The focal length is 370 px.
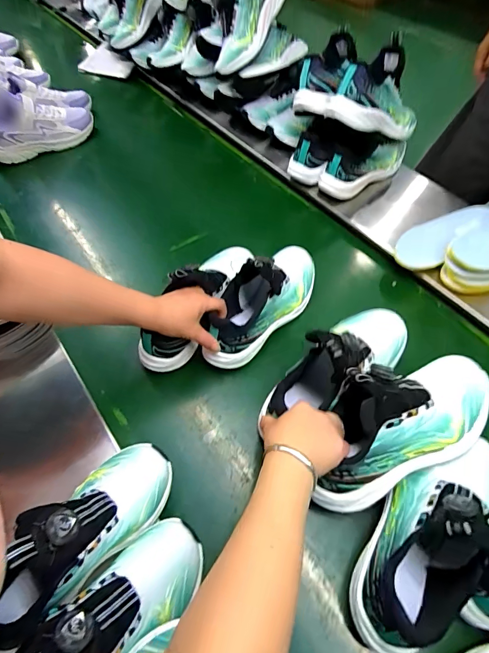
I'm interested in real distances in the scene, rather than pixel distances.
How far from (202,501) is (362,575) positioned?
196 mm

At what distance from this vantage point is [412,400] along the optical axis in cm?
44.0

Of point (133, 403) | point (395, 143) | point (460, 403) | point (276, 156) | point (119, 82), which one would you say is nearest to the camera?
point (460, 403)

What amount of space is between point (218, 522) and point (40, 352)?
1.194ft

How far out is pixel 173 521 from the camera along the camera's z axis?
398mm

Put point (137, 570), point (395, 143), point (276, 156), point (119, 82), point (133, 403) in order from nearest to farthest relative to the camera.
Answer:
1. point (137, 570)
2. point (133, 403)
3. point (395, 143)
4. point (276, 156)
5. point (119, 82)

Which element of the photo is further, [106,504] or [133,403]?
[133,403]

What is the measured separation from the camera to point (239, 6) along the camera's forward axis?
28.08 inches

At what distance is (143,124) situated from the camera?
1.139 m

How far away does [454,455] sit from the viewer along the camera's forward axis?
0.460m

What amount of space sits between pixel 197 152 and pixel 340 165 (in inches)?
17.96

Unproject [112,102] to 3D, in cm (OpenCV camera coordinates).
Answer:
(-43.1, -73.1, 115.6)

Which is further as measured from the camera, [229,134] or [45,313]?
[229,134]

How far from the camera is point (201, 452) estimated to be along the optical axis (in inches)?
20.38

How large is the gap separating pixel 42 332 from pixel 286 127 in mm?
676

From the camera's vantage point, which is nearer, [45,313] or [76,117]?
[45,313]

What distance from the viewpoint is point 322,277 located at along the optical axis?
762 mm

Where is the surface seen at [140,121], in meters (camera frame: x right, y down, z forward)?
(-0.336, -0.658, 1.144)

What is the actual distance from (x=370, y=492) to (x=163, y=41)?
3.739 feet

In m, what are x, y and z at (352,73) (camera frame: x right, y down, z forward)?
(0.184, -0.433, 0.619)

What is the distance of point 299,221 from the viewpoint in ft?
2.702

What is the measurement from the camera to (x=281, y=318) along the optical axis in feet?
1.953

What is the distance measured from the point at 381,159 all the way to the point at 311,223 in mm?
185
